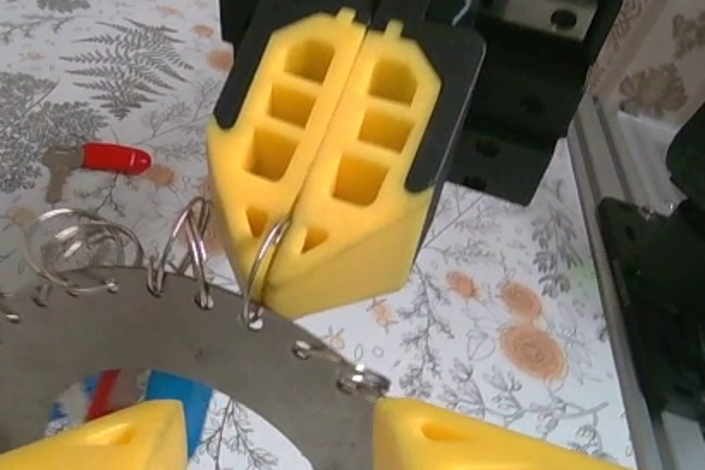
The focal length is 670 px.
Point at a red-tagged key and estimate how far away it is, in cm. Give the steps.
Pixel: (98, 155)
Endpoints: (83, 154), (150, 163)
Apparent span = sqrt((150 - 83)^2 + (163 - 154)^2) = 68 px
Real span: about 4.2 cm
Distance = focal length * real span / apparent span = 670 * 4.2 / 68 = 41.4 cm
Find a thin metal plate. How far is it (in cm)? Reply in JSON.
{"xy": [67, 338], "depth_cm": 15.4}
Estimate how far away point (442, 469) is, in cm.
7.0
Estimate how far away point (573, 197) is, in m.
0.534
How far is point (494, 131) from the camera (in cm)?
18.2
